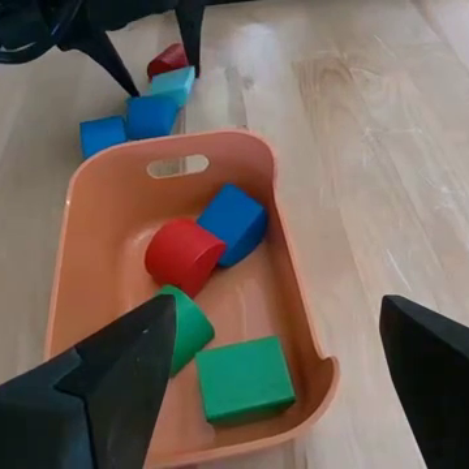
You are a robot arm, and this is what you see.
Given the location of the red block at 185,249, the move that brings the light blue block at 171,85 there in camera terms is 3 centimeters right, 12 centimeters down and 11 centimeters back.
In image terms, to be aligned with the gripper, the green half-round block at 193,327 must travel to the right.
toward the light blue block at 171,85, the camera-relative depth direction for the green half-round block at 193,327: farther
